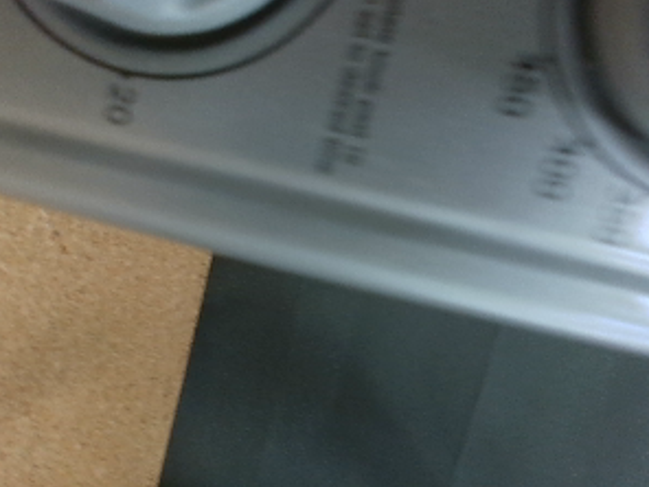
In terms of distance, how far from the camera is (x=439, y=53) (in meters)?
0.068

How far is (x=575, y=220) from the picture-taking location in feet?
0.232

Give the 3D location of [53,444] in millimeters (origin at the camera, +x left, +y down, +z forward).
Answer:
(128, 95, 321)

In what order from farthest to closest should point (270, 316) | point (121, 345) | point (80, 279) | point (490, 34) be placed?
point (270, 316) → point (121, 345) → point (80, 279) → point (490, 34)

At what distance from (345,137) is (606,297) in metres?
0.033

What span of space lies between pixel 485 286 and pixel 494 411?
0.373 meters

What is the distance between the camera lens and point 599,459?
1.345 ft

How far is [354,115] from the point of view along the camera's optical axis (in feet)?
0.231

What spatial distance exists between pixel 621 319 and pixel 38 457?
30.1cm

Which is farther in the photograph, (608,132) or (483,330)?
(483,330)

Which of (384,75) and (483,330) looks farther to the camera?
(483,330)

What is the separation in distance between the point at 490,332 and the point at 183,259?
0.635ft

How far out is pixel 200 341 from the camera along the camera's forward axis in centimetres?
46.5

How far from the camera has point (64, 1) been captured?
0.072m

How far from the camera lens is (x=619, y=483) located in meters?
0.409

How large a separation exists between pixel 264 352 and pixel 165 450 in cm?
10.3

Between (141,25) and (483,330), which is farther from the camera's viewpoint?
(483,330)

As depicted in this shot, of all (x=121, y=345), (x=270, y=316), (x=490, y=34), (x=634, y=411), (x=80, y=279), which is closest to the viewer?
(x=490, y=34)

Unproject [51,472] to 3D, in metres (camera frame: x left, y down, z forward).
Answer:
(0.131, 0.110, 0.326)

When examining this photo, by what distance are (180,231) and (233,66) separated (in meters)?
0.019

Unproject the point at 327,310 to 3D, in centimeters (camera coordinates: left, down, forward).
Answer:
(-0.2, 4.4, 43.9)

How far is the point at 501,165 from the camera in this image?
7.0 centimetres

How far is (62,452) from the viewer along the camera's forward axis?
1.084ft
